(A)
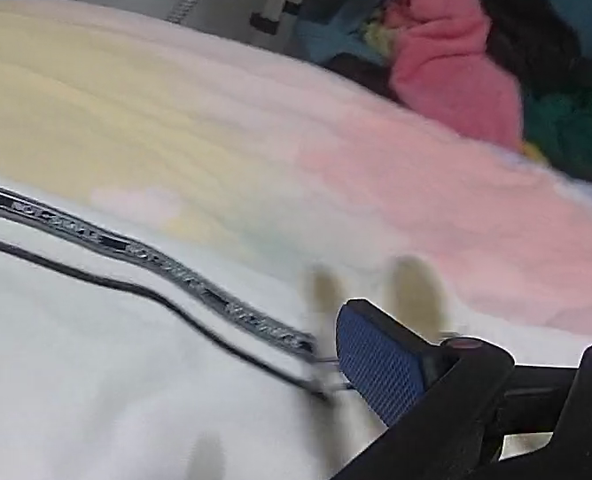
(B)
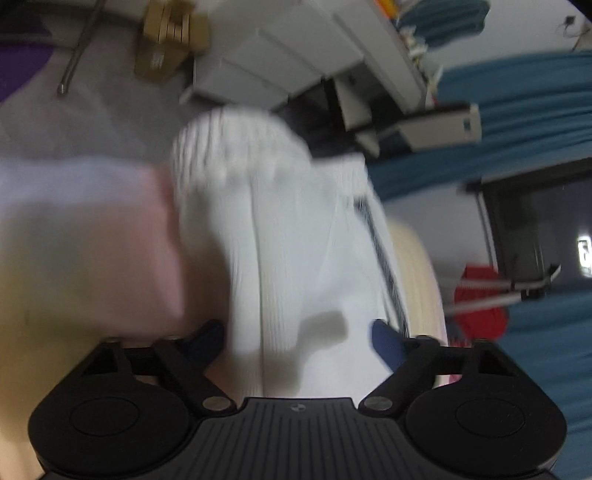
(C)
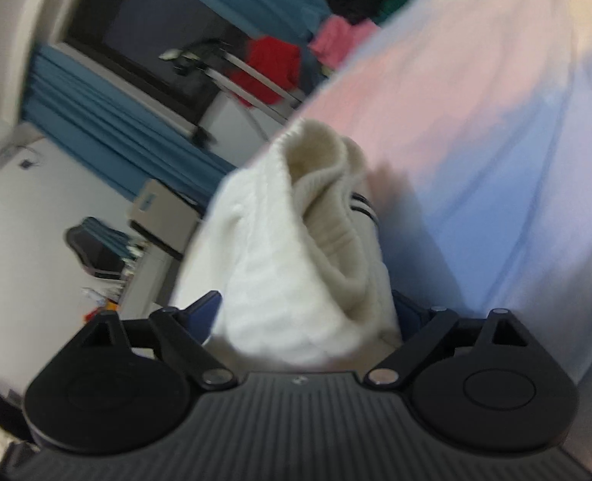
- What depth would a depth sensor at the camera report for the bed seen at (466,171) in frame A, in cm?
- About 63.7 cm.
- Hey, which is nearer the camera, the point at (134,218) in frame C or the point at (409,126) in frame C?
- The point at (409,126) in frame C is closer.
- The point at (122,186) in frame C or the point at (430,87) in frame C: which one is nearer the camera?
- The point at (430,87) in frame C is closest.
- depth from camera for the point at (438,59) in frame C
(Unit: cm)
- Maybe 23.6 cm.
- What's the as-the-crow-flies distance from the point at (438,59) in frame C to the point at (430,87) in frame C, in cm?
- Roughly 4.9 cm.
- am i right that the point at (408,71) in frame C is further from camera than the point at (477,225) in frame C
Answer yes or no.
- yes
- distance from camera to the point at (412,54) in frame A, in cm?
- Maybe 137.8 cm.
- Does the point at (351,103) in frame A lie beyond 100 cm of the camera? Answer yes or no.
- no
